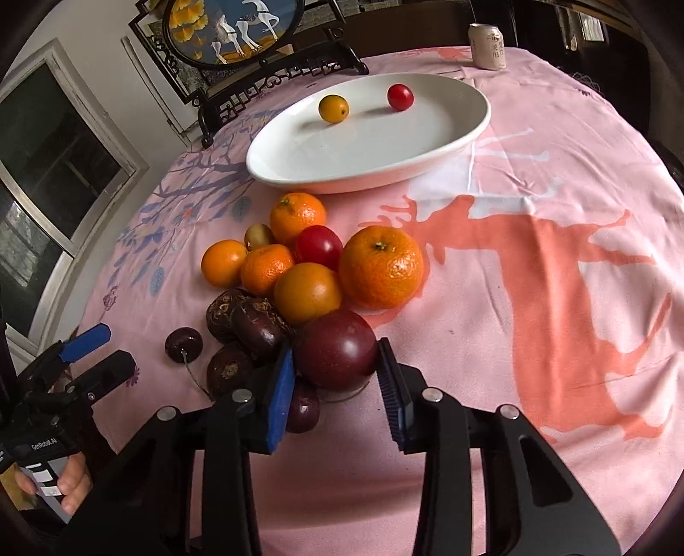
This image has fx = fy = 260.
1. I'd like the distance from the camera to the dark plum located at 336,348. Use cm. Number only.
10.6
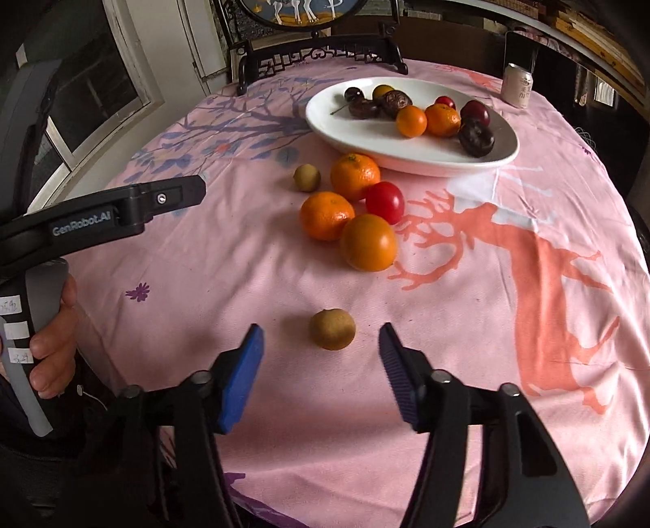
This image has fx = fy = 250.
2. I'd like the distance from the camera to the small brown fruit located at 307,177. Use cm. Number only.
20.6
